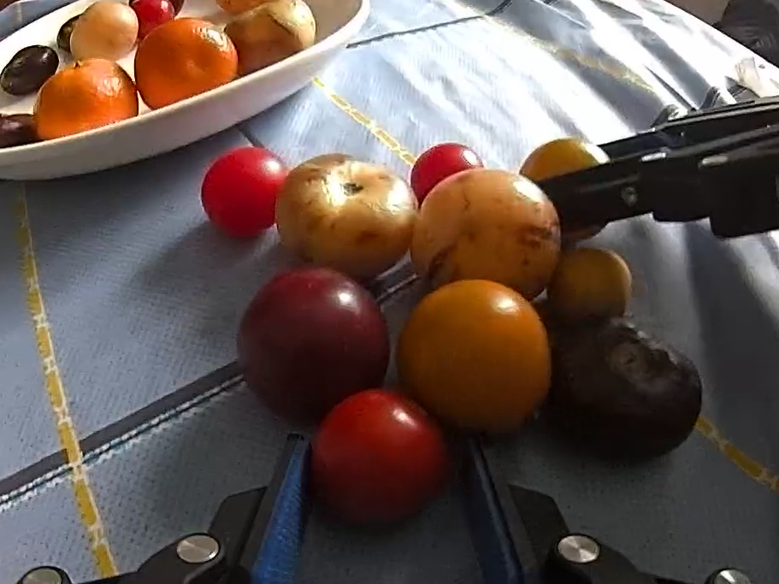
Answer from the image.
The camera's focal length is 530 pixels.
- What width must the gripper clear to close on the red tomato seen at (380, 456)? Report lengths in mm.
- Roughly 30 millimeters.
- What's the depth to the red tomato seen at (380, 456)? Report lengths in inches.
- Roughly 4.1 inches.
